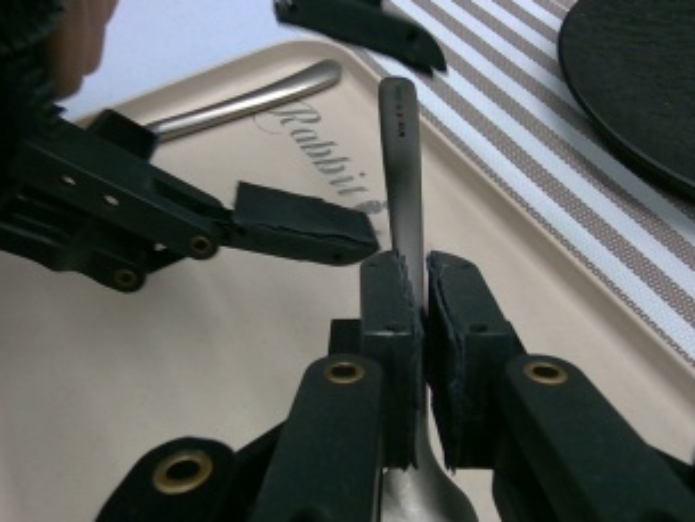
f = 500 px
- the spoon at (402,158) vs pixel (472,390), which is further away
- Farther: the spoon at (402,158)
- Find the depth of pixel (395,192). (Unit: inches) A rough figure will do.
- The depth is 5 inches.
- What distance separates pixel (568,133) from the camera? (Unit: inches) A rough figure will do.
- I'd say 10 inches.
